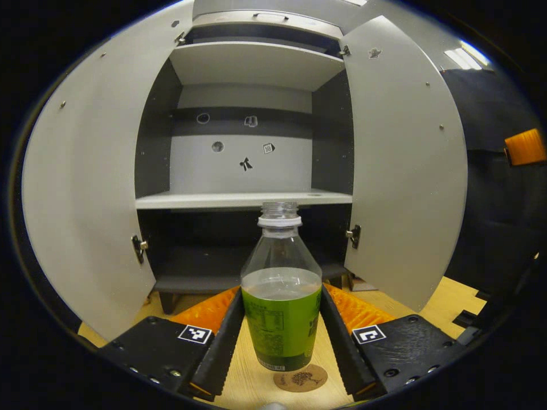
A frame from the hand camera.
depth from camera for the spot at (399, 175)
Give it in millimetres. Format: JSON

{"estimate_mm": 251}

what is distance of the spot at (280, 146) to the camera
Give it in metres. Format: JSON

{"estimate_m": 0.57}

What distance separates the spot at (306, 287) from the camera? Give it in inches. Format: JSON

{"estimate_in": 4}

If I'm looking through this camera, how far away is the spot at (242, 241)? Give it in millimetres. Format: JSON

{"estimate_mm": 575}

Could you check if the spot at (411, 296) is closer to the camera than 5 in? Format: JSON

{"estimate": false}

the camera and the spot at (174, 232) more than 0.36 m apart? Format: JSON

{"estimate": true}

